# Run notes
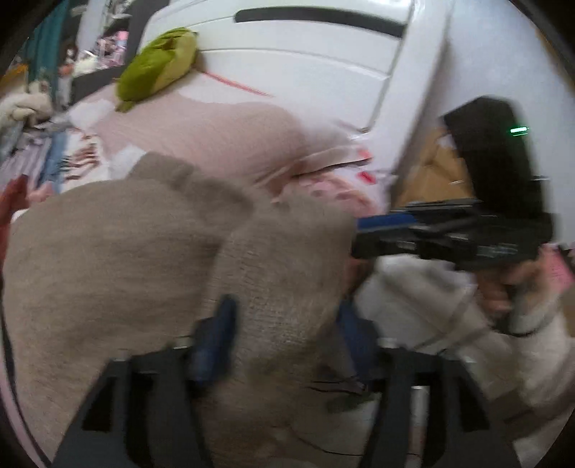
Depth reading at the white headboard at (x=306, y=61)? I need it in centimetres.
42.5cm
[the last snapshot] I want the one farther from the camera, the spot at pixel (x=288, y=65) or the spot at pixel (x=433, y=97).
the spot at pixel (x=288, y=65)
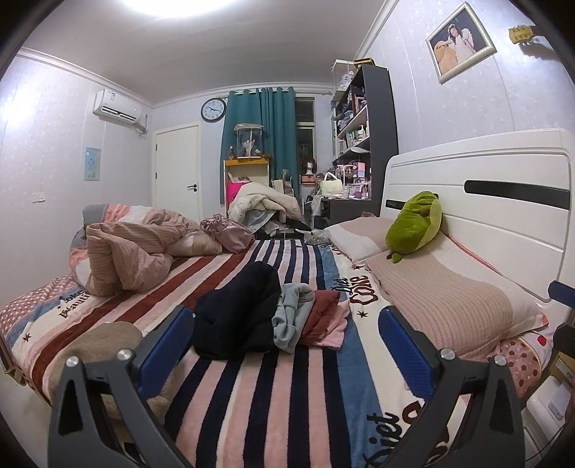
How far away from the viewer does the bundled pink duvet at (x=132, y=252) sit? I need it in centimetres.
65.6cm
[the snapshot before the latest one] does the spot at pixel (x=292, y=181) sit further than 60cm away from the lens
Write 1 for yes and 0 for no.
0
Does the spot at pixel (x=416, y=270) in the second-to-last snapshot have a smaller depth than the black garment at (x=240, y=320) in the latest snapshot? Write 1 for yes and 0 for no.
1
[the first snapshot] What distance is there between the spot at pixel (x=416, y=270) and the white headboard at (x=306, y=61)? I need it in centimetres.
54.2cm
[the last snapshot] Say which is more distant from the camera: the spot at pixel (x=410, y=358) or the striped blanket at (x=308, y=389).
the striped blanket at (x=308, y=389)
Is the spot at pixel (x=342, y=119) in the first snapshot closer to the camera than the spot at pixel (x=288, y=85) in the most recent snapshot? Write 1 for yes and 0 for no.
1
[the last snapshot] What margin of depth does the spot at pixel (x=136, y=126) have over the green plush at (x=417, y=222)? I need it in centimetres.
170.9cm
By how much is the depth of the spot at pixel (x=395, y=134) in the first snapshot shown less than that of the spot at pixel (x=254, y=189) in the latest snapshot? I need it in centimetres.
163.6cm
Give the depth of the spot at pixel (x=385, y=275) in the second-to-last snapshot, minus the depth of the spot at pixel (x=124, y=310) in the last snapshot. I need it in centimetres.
-25.6cm
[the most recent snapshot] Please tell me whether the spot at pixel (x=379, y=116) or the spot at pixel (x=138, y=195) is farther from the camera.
the spot at pixel (x=138, y=195)
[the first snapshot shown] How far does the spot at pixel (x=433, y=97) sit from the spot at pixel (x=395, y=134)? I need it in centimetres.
14.3cm
